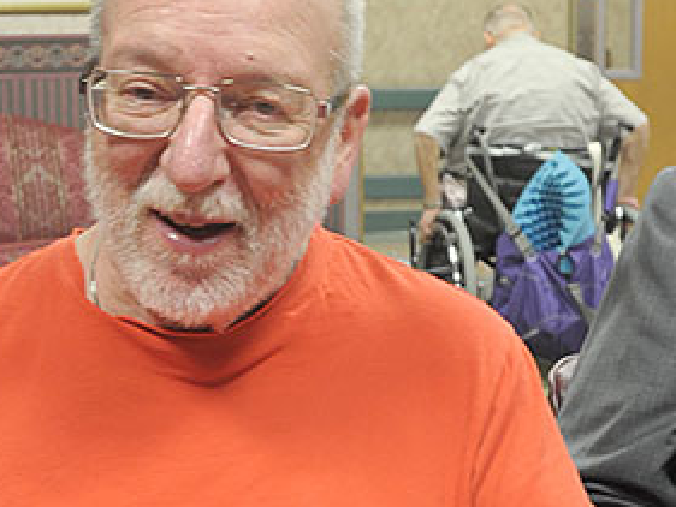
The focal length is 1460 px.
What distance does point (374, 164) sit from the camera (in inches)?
348

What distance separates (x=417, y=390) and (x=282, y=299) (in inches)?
5.3

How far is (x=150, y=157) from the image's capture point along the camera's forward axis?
1.11m

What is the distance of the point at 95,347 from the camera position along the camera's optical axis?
3.82 feet

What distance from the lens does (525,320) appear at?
4.58 m

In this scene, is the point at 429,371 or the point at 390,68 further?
the point at 390,68

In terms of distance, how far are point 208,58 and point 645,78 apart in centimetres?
714

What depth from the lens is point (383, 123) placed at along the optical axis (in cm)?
877

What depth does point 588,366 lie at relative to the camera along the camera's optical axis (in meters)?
1.48

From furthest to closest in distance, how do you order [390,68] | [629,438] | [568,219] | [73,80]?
[390,68]
[73,80]
[568,219]
[629,438]

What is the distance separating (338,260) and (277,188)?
136 millimetres

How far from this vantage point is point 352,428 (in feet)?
3.77

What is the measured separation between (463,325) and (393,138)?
763 cm

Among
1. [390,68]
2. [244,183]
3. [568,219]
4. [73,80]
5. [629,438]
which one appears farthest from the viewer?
[390,68]

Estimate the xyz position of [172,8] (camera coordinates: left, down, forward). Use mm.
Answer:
(123, -181, 1084)

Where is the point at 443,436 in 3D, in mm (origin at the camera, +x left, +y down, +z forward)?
(-84, 144, 1149)

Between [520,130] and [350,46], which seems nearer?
[350,46]

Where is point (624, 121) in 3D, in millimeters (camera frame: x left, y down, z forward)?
(-1044, -482, 5315)

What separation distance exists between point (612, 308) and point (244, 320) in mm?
472

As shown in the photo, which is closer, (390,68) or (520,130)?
(520,130)

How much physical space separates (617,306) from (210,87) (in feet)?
1.89

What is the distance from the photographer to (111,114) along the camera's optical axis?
1105mm

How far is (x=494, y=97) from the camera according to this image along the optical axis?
5.14m
